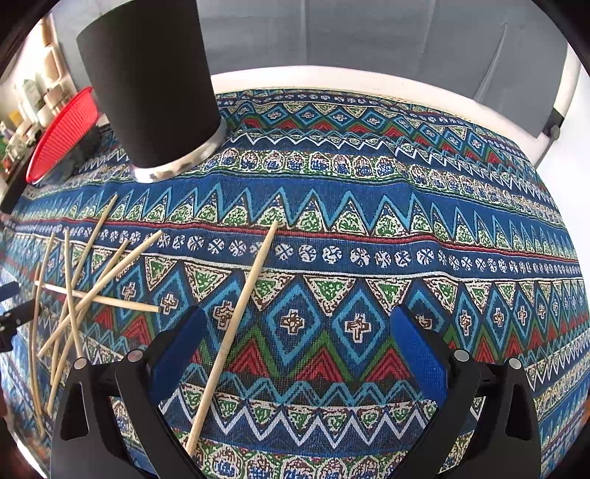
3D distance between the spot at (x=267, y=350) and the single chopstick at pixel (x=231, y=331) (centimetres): 2.1
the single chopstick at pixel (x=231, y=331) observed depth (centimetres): 10.9
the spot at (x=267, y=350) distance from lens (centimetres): 10.6
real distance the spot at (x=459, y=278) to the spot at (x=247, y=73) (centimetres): 42.1
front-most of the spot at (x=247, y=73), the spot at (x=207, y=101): spot at (x=207, y=101)
